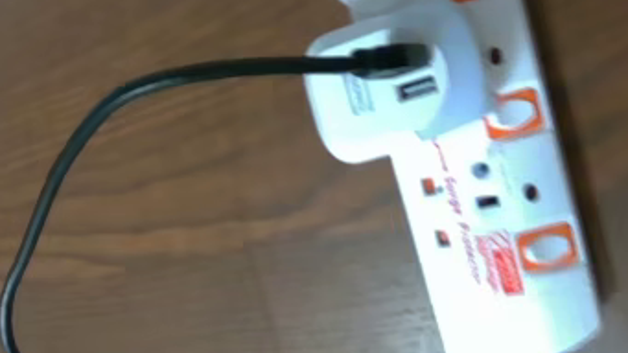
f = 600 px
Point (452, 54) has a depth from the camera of 19.8 centimeters.
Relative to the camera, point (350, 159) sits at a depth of 23.0 centimeters.
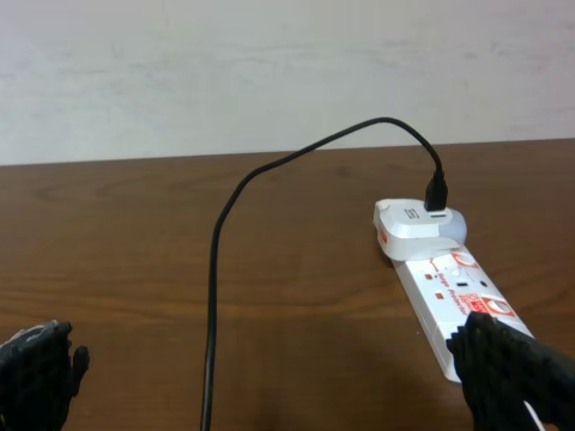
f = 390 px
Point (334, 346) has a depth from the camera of 30.1 centimeters.
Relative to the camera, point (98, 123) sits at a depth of 58.0 centimeters.
